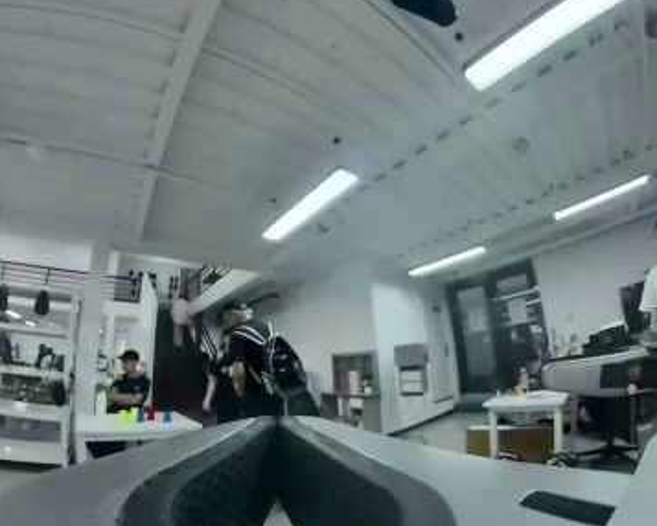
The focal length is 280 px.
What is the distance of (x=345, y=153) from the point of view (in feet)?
7.834

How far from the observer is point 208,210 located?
289.7 centimetres

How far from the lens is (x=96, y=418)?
4.273 feet

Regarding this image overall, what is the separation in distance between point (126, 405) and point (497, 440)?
3478 mm

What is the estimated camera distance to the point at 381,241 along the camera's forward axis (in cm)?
410.9

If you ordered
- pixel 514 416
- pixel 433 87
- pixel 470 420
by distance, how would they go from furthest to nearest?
pixel 470 420 → pixel 514 416 → pixel 433 87

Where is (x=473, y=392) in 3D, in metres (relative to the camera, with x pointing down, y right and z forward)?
(2.394, 2.850, 4.880)

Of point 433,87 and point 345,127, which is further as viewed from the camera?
point 345,127

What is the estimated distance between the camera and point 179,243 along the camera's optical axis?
132.98 inches

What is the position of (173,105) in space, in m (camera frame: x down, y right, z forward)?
(-0.998, -0.904, 1.423)

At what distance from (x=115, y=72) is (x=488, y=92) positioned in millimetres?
2575

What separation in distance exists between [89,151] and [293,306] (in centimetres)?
421.0

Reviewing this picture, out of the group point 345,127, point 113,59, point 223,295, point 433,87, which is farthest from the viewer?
point 223,295

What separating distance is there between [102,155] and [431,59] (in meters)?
2.560

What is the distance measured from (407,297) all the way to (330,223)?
7.370ft

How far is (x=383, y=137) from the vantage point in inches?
88.79

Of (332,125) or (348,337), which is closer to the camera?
(332,125)

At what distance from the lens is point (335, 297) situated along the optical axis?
460.7 cm

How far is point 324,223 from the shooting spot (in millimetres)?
3067

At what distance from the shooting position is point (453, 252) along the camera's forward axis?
4198 millimetres

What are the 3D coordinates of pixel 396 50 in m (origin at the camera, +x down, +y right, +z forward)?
(-1.313, 0.470, 1.537)

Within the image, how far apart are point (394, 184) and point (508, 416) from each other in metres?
2.579

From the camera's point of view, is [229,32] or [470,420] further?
[470,420]
